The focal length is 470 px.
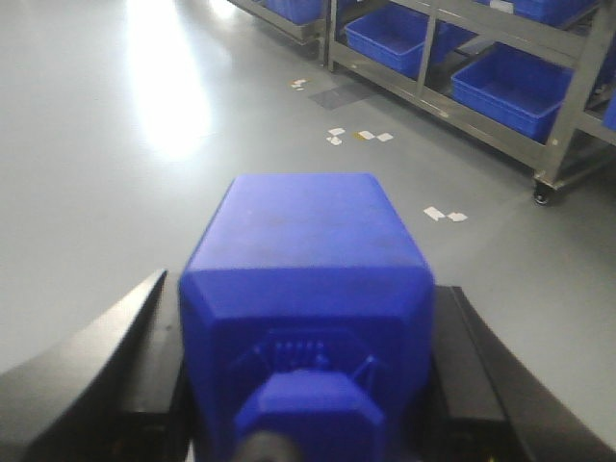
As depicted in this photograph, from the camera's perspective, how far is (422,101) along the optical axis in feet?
6.837

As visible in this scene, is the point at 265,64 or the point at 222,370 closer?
the point at 222,370

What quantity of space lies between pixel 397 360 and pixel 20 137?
7.553ft

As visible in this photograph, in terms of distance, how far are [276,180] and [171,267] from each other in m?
1.408

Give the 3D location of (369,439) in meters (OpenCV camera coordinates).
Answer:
(0.011, 0.034, 0.071)

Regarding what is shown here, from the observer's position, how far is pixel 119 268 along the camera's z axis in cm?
147.2

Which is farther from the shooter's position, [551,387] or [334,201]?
[551,387]

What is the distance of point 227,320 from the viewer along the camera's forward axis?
7.5cm

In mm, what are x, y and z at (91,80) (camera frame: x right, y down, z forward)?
(-1046, -660, 2444)

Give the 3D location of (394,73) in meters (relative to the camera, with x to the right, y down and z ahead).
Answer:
(0.447, -0.621, 2.176)

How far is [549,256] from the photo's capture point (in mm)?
1535

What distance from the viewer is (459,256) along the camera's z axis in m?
1.531

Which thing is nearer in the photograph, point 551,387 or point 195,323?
point 195,323

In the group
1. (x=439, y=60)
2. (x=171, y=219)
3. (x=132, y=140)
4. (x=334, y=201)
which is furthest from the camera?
(x=439, y=60)

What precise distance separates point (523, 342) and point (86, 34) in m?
2.892

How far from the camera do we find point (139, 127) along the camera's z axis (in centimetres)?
210.3

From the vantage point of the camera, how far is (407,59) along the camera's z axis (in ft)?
6.897

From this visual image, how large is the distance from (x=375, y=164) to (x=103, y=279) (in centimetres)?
109.8

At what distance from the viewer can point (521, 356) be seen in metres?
1.250

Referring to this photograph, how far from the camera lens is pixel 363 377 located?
0.078m

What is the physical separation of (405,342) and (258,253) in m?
0.031

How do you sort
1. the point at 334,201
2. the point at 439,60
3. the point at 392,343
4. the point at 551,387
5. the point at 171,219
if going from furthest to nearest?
1. the point at 439,60
2. the point at 171,219
3. the point at 551,387
4. the point at 334,201
5. the point at 392,343

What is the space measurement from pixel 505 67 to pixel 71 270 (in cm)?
184.3
